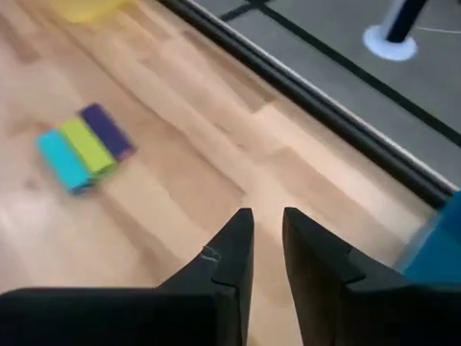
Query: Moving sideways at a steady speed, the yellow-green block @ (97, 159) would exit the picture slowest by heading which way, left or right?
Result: Right.
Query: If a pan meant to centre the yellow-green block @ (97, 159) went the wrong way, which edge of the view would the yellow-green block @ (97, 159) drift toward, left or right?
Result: Left.
